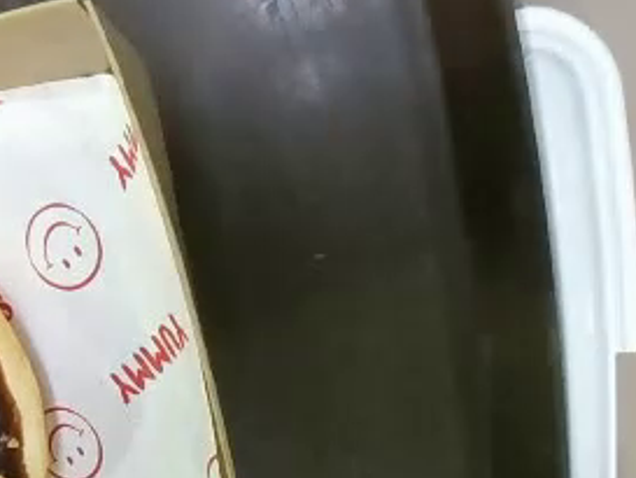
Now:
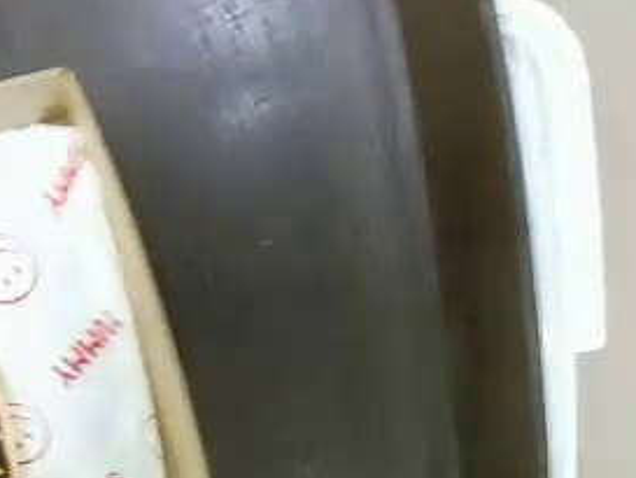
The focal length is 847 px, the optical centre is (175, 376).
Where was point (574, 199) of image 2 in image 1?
[612, 208]
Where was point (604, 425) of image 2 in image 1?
out of view
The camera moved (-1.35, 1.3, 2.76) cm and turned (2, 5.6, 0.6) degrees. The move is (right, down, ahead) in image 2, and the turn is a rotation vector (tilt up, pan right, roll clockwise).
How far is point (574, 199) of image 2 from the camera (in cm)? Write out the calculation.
Match in image 1: (612, 208)
Lens distortion: too large to triangulate
Depth by eye ≈ 36.8 cm
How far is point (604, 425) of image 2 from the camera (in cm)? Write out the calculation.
Match in image 1: out of view, so can't triangulate
Depth by eye ≈ 43.3 cm
